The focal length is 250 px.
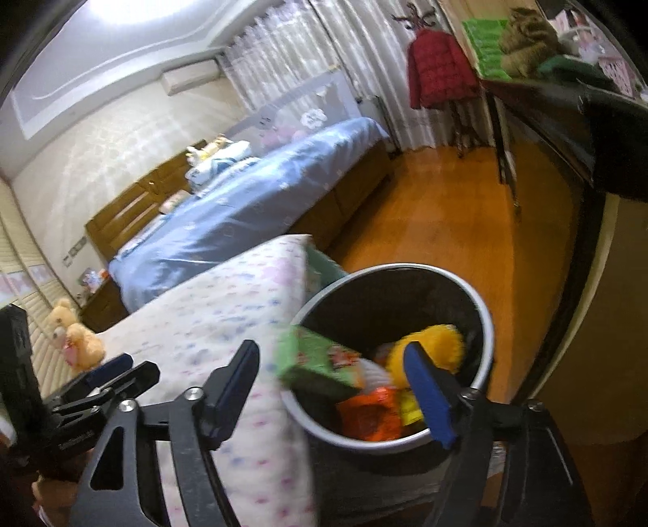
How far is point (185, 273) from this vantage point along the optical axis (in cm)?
65.5

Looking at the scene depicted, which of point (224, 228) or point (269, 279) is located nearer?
point (269, 279)

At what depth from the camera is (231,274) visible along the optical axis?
0.40 meters

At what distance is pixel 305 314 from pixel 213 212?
663mm

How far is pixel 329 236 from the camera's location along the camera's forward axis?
3.935 feet

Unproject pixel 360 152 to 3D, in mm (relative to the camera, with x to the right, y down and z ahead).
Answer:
(182, -745, 1335)

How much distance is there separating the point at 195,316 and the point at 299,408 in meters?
0.25

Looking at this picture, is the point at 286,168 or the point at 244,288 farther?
the point at 286,168

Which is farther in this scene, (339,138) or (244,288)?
(339,138)

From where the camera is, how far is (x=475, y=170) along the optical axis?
1.28 meters

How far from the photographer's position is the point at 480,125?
5.238 ft

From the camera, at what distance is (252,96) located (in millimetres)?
2549

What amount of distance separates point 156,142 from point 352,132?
237.6cm

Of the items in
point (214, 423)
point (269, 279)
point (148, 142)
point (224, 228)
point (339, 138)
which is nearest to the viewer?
point (214, 423)

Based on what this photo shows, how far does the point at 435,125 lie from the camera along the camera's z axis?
1.91m

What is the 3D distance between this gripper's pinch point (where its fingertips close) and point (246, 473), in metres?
0.14

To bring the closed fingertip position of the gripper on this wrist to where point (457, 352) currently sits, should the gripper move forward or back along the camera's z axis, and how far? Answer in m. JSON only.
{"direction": "forward", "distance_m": 0.070}

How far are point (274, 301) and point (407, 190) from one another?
1.36m

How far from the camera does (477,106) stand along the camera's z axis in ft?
4.88

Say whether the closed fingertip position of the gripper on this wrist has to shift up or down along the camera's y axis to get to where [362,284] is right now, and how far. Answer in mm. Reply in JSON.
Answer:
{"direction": "up", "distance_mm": 29}

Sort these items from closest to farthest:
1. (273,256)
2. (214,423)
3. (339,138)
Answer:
(214,423) → (273,256) → (339,138)

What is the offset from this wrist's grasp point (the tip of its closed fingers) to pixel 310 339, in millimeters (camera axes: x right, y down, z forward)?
(-18, 19, 95)

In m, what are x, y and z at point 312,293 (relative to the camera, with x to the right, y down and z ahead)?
(-0.023, 0.020, 0.336)

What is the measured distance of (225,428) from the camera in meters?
0.07

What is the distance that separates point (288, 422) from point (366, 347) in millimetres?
171

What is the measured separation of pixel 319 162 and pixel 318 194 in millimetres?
158

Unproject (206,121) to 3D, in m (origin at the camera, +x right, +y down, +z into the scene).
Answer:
(-1.579, -2.024, 2.469)
